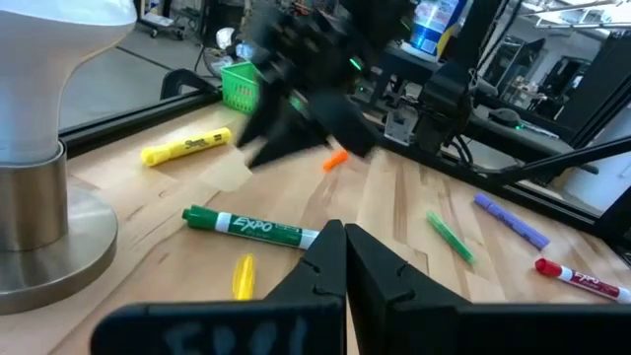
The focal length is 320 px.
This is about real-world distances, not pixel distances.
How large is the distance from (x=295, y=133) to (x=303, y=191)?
0.11 metres

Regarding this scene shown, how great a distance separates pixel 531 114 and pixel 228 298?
1.17 metres

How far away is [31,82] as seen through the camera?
0.457 ft

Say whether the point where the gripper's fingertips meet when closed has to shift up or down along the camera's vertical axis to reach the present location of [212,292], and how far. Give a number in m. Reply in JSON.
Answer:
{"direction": "down", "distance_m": 0.060}

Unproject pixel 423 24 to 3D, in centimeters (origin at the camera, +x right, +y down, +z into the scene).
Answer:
(26.5, -39.5, 80.1)

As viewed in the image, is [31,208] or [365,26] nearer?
[31,208]

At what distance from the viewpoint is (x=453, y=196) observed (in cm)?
51.2

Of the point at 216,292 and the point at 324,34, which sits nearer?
the point at 216,292

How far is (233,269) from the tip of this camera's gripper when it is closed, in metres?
0.16

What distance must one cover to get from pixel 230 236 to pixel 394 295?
9.25 inches

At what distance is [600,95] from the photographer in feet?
10.20

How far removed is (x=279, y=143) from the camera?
28.7cm

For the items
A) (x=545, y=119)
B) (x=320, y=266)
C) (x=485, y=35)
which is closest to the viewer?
(x=320, y=266)

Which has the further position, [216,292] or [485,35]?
[485,35]

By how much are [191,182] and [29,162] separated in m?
0.16

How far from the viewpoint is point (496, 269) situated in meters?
0.37

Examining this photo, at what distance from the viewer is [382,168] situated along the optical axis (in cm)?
51.5

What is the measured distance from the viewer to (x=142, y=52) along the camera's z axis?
3.10 meters

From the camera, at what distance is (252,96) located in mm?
497

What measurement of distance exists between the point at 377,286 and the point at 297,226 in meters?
0.26

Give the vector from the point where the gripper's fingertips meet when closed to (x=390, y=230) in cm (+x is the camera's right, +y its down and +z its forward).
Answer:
(7.4, 3.9, 26.0)

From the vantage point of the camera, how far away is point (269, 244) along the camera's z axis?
284 millimetres

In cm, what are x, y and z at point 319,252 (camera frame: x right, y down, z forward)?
(0.0, 1.8, 8.0)

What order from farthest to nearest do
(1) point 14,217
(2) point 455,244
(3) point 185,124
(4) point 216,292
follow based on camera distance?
(3) point 185,124 → (2) point 455,244 → (4) point 216,292 → (1) point 14,217

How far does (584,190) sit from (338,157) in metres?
4.03

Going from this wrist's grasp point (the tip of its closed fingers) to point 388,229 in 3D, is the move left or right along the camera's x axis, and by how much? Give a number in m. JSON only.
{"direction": "right", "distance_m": 0.072}

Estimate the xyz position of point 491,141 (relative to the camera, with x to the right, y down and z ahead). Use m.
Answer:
(0.476, -0.107, 0.872)
